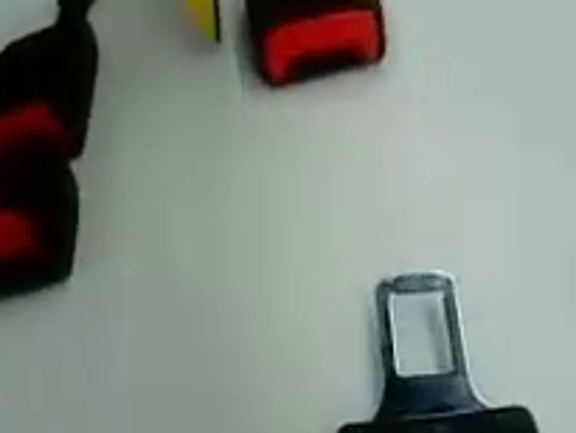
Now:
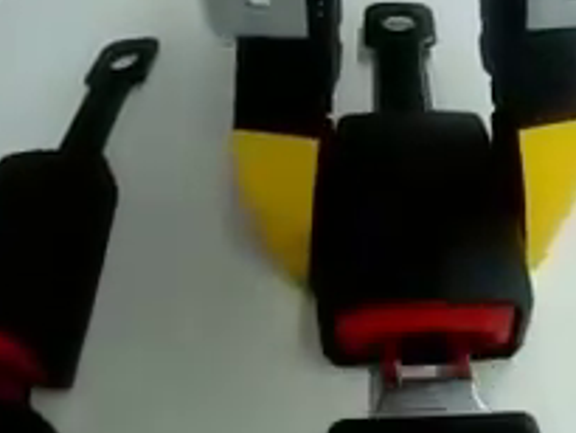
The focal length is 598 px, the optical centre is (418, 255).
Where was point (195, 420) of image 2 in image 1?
[172, 151]
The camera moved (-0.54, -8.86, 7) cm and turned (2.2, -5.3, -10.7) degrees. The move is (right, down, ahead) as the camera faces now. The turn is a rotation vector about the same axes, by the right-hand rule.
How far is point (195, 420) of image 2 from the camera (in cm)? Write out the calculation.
In image 1: (172, 151)
Lens distortion: too large to triangulate
Depth by eye ≈ 14.5 cm
